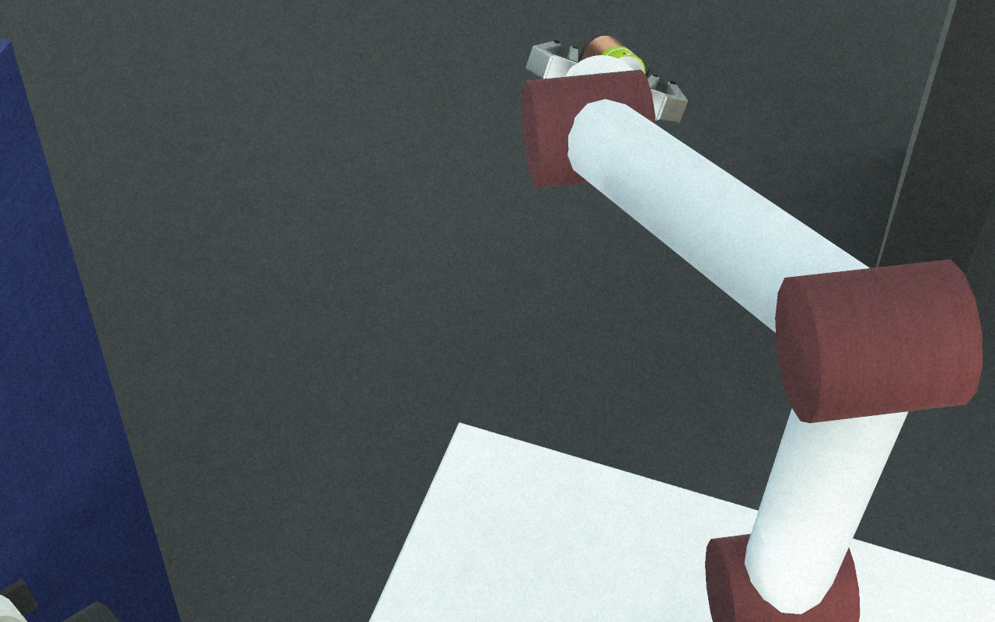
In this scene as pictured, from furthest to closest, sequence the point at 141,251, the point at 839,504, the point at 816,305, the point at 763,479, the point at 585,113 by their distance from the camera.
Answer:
the point at 141,251
the point at 763,479
the point at 585,113
the point at 839,504
the point at 816,305

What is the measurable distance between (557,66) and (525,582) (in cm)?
38.4

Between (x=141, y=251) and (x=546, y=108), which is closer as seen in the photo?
(x=546, y=108)

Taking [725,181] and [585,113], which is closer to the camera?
[725,181]

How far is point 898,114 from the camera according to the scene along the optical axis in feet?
8.649

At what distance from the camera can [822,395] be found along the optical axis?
0.715 metres

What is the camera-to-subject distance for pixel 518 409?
2.245 m

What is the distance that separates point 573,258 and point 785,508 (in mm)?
1591

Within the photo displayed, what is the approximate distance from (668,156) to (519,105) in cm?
175.5

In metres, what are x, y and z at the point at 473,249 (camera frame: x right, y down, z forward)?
(-0.036, -0.093, 2.436)

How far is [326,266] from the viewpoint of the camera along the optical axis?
241.2cm

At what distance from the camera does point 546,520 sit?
1220mm

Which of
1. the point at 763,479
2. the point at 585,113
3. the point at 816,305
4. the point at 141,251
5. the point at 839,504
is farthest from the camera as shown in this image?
the point at 141,251

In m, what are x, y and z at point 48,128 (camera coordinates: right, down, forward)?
(-0.731, -0.297, 2.594)

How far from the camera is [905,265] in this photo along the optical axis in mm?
739

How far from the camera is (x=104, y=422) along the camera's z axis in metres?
1.452

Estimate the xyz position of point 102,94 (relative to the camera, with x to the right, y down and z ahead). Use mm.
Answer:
(-655, -360, 2647)

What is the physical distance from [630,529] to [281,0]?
71.17 inches

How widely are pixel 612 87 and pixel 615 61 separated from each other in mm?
130

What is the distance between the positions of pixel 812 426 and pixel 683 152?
0.200 m

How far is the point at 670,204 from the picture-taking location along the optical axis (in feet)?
2.875

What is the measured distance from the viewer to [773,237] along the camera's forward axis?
2.619ft
